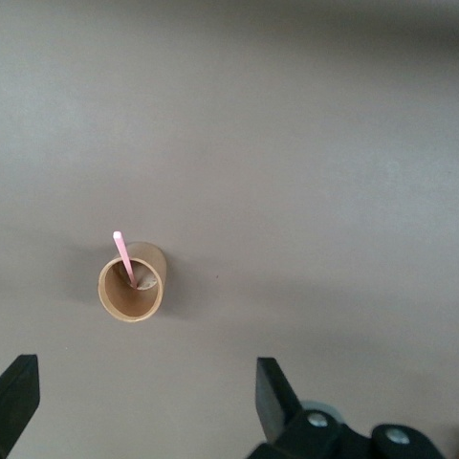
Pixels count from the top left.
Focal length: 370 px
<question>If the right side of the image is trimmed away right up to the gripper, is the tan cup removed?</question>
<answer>No.</answer>
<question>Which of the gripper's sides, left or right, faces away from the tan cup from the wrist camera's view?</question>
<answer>Right.</answer>
